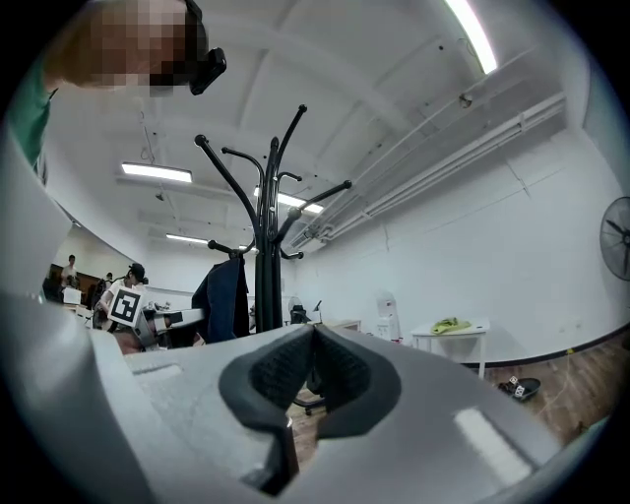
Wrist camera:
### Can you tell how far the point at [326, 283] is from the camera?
Roughly 14.4 ft

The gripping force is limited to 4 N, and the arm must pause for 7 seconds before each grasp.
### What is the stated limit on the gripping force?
A limit of 4 N.

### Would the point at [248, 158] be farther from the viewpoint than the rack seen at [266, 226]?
Yes

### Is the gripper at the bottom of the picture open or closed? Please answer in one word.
Closed

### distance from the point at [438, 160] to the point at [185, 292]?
Roughly 24.0 ft

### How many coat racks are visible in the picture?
There is one coat rack visible.

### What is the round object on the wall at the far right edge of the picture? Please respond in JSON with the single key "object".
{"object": "fan"}

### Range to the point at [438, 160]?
Roughly 6.4 ft

